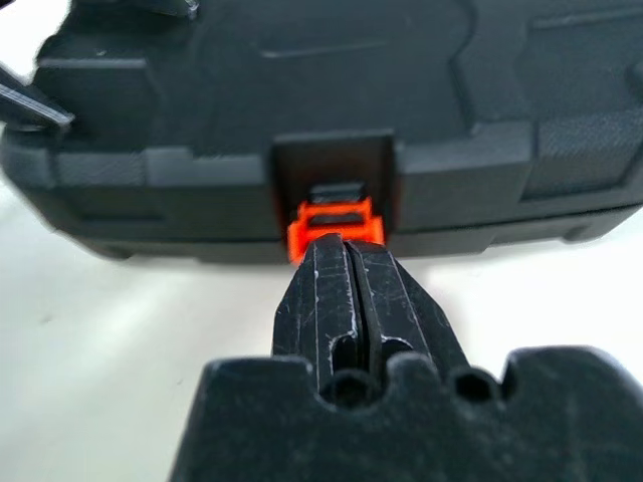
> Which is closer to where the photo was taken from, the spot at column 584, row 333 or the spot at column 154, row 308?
the spot at column 584, row 333
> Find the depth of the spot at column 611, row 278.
5.6 inches
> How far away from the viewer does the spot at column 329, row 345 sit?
2.5 inches
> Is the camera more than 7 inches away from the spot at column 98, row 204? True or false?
false
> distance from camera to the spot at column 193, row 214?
5.0 inches
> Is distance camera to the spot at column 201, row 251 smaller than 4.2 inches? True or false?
false
